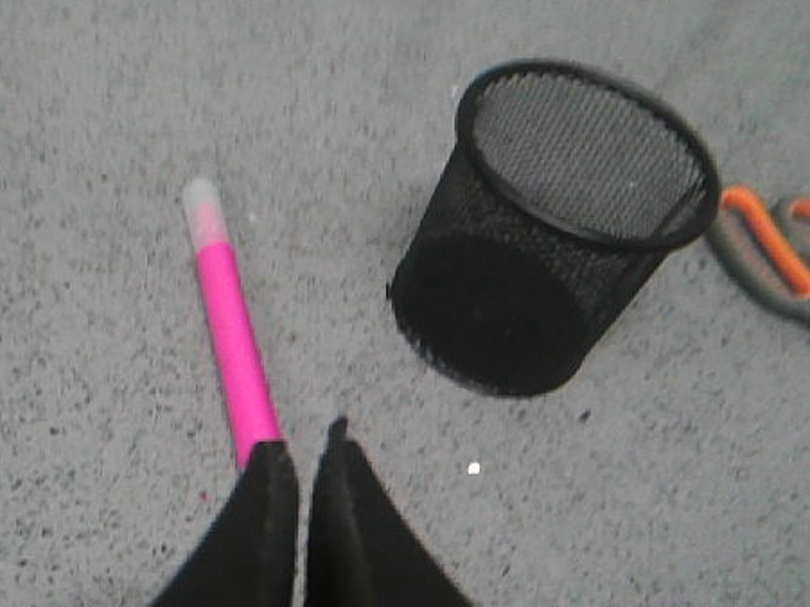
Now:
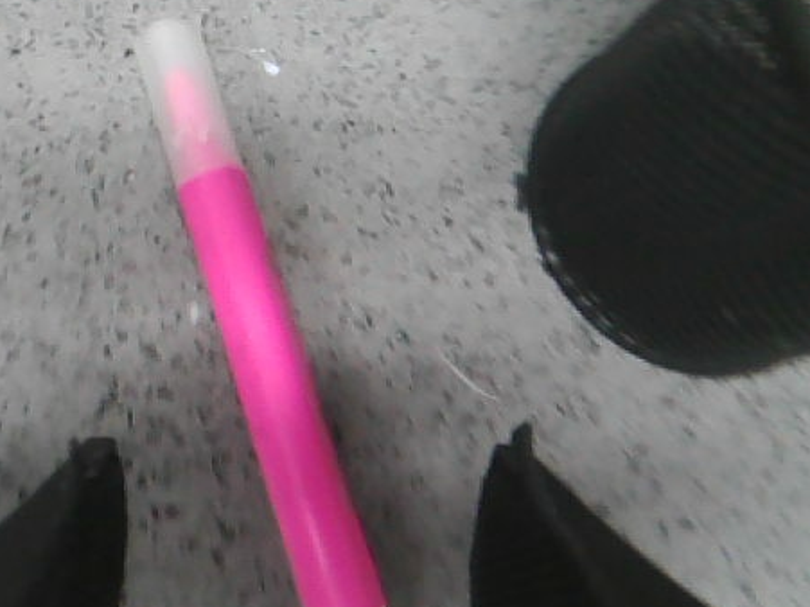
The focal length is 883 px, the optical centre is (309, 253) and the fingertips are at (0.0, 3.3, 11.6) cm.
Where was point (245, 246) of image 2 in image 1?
[229, 280]
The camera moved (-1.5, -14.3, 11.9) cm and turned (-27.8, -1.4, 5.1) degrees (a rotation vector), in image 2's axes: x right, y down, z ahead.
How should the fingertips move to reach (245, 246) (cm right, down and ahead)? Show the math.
Match in image 1: (229, 280)
Lens distortion: small
Without the rotation = (229, 280) rotated by (27.8, 1.4, -5.1) degrees = (226, -170)
Parallax in y = -170 - 246 = -416 px
Pixels from centre = -170 - 253 = -423 px
Depth = (focal length * move down - pixels from centre * move ahead) / parallax = (883 * (-14.3) - (-423) * 11.9) / (-416) = (-12626.9 - (-5033.7)) / (-416) = -7593.2 / (-416) = 18.3 cm
Right of the camera = (x - centre x) * depth / focal length = (245 - 309) * 18.3 / 883 = -1.3 cm
Down from the camera = (y - centre y) * depth / focal length = (246 - 253) * 18.3 / 883 = -0.1 cm
From the fingertips = (right, down, depth) - fingertips = (-1.3, -0.1, 18.3) - (0.0, 3.3, 11.6) = (-1.3, -3.4, 6.7) cm
Is that point where the fingertips would close? no
